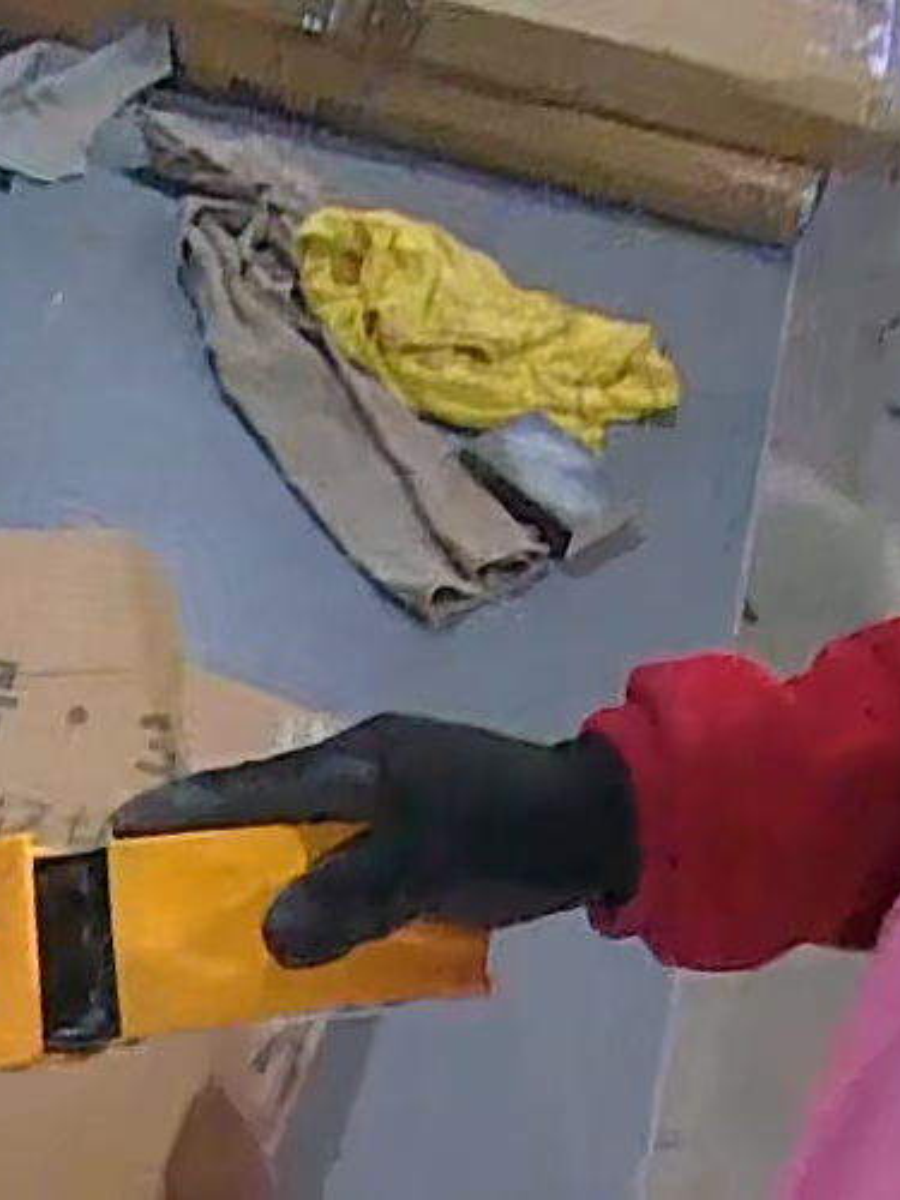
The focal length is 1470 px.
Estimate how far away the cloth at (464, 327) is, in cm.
105.7
